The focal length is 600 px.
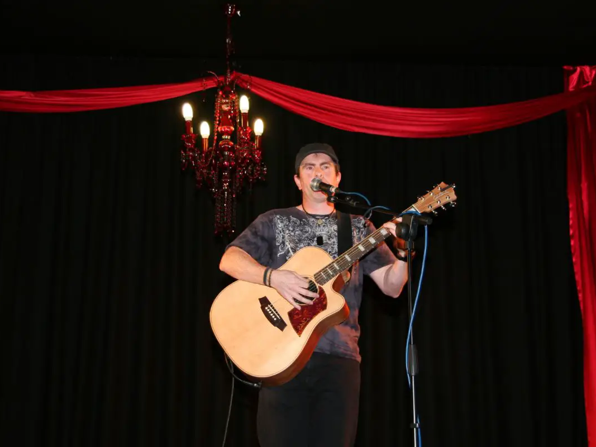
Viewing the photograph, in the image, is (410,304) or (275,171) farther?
(275,171)

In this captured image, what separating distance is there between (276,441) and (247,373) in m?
0.31

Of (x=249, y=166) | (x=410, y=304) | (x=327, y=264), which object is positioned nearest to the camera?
(x=410, y=304)

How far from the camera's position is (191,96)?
506cm

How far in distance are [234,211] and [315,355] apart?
2.31 meters

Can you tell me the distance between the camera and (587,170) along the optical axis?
16.2 ft

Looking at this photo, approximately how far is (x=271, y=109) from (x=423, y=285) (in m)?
1.95

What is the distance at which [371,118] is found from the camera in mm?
4820

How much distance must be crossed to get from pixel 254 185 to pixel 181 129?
780 millimetres

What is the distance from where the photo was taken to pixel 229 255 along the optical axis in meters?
2.89

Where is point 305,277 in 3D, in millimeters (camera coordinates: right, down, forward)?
(36, 248, 2748)

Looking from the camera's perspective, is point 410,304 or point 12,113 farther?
point 12,113

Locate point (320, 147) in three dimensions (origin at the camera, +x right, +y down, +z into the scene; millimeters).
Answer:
(114, -388, 3090)

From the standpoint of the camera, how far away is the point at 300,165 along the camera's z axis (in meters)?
3.13

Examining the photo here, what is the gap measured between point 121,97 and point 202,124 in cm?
109

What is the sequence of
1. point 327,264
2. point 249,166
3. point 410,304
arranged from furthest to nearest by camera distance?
point 249,166, point 327,264, point 410,304

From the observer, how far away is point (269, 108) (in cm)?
511

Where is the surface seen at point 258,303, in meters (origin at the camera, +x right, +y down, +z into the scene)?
(-0.18, 0.37, 2.81)

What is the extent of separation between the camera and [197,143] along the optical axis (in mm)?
4737

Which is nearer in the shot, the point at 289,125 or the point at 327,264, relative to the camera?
the point at 327,264

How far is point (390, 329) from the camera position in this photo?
4.77 meters

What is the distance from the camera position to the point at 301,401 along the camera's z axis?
258 centimetres

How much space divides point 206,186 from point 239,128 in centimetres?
90
